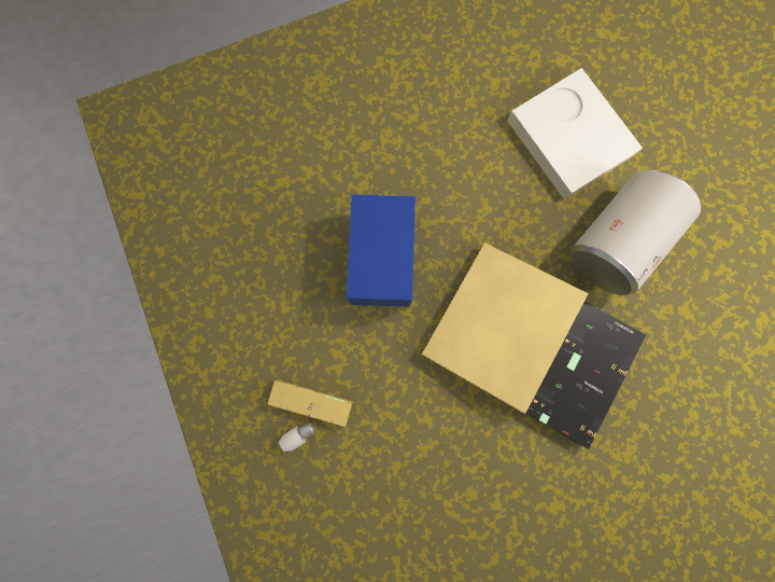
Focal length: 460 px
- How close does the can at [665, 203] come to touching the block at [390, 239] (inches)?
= 6.4
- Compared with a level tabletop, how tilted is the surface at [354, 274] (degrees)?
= 0
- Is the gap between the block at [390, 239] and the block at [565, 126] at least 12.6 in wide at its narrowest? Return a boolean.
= False
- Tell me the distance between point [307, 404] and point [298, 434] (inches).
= 1.2
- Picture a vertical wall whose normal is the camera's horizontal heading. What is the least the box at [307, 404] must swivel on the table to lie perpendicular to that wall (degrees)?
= 71
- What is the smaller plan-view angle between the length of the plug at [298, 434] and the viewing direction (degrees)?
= 62
